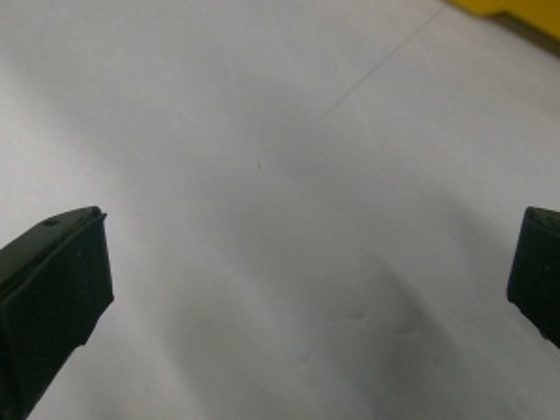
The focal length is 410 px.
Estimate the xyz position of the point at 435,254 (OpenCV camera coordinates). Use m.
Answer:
(0.047, 0.013, 0.123)

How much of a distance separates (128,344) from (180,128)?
2.85 inches

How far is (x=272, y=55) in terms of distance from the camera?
0.508 feet

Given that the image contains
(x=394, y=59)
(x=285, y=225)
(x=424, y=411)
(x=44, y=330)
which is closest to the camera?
(x=44, y=330)

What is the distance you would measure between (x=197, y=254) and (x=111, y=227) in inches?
1.15

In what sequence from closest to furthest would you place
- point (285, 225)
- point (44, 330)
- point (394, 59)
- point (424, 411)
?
point (44, 330) → point (424, 411) → point (285, 225) → point (394, 59)

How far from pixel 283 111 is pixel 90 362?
0.10 meters

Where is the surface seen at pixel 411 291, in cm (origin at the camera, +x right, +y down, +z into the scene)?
(3.8, 2.4, 11.8)

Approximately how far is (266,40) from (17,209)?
0.11 meters

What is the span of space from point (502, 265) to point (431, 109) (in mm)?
58

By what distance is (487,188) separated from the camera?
131 millimetres

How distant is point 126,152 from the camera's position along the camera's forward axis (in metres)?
0.14

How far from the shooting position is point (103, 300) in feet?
0.28

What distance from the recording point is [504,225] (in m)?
0.13

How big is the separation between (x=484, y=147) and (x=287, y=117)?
0.221 ft

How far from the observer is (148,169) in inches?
5.34

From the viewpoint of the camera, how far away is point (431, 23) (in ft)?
0.53

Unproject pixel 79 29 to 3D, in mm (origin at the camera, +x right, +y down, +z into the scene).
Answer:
(-81, -73, 162)

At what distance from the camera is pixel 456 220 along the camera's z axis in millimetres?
127

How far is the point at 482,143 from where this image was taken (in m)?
0.14

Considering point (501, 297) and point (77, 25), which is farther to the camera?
point (77, 25)

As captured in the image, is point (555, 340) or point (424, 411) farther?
point (424, 411)

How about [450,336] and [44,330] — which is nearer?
[44,330]
